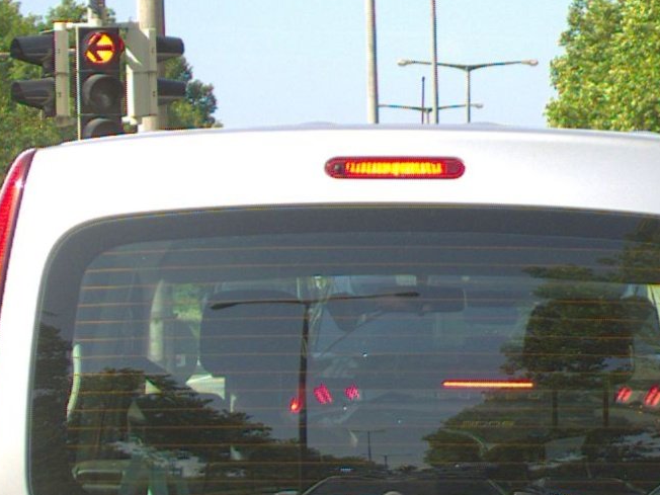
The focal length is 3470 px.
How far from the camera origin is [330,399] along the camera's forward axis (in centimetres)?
774

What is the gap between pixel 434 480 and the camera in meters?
5.79

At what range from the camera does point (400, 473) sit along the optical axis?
6.25 m

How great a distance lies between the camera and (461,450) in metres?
5.68

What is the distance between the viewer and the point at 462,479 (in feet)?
18.7

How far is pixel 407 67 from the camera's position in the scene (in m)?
60.4
